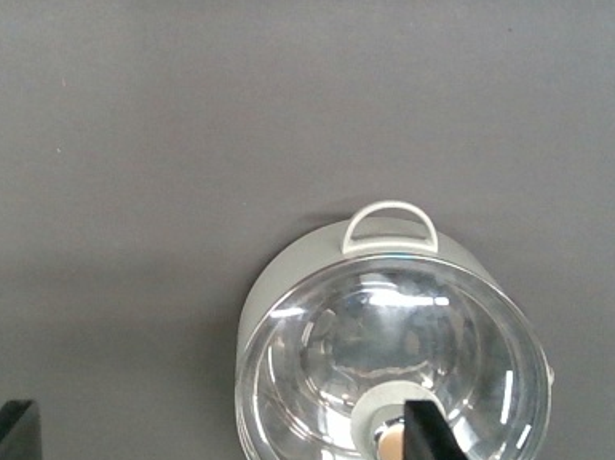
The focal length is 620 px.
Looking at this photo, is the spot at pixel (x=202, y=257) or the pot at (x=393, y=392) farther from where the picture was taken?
spot at pixel (x=202, y=257)

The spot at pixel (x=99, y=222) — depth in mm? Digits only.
570

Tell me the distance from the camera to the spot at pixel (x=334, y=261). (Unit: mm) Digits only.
467

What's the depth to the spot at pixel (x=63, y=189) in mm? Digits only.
561

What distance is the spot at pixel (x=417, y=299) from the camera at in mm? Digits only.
564

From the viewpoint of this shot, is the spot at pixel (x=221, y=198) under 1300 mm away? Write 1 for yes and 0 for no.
1

